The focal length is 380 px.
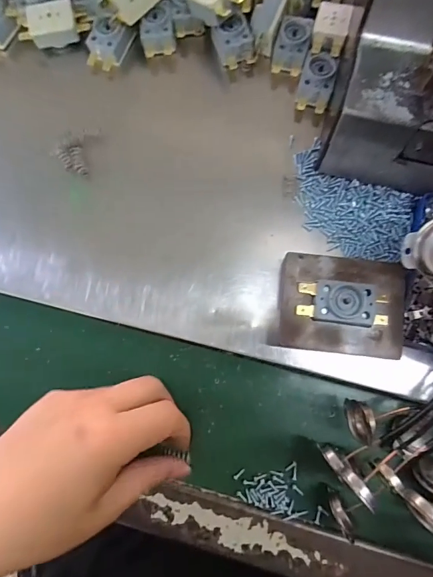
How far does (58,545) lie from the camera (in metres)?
0.21

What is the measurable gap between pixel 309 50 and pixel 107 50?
0.17m

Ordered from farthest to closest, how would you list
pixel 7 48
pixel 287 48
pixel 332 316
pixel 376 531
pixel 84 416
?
pixel 7 48 → pixel 287 48 → pixel 376 531 → pixel 332 316 → pixel 84 416

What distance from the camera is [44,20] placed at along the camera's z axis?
32.4cm

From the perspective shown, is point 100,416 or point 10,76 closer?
point 100,416

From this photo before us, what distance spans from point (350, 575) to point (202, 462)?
12.5 cm

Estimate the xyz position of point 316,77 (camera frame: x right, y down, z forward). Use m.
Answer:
(0.079, -0.166, 0.301)

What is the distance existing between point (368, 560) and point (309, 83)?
35.3 centimetres

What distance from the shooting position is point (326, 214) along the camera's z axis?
11.49 inches

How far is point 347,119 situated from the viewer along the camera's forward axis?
229mm

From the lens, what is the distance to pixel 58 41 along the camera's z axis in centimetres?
33.2

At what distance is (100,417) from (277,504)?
5.93 inches

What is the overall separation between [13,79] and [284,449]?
0.42 m

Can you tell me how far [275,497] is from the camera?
0.28 metres

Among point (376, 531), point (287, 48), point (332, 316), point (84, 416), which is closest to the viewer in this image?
point (84, 416)

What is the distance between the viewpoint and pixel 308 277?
0.26 meters

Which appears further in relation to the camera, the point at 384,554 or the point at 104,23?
the point at 104,23

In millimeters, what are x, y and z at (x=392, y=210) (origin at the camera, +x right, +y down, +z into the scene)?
(133, -59, 288)

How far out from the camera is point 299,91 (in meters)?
0.31

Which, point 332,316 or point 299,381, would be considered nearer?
point 332,316

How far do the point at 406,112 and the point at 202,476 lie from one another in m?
0.28

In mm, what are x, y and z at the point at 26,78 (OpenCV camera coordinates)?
(-184, -203, 370)

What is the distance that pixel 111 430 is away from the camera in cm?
21.0
